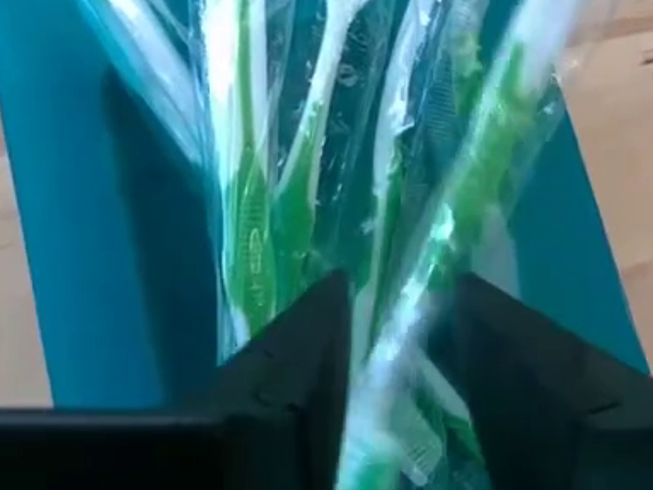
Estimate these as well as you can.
Question: How much lateral travel brings the tool tip in line with the wrapped green toothbrush located at (423, 321)?
Answer: right: 0.2 in

